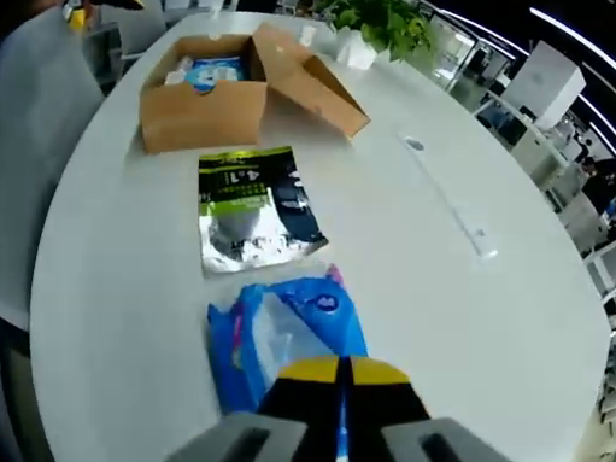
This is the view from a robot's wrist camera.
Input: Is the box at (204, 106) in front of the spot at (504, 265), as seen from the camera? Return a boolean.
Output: True
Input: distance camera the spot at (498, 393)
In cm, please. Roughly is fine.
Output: Roughly 18 cm.
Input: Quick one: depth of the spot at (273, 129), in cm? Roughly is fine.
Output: Roughly 35 cm.
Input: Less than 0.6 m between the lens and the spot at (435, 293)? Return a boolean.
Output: True
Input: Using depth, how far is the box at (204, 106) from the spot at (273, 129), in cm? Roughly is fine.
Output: Roughly 12 cm.
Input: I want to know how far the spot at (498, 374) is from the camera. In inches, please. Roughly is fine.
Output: Roughly 8 in.
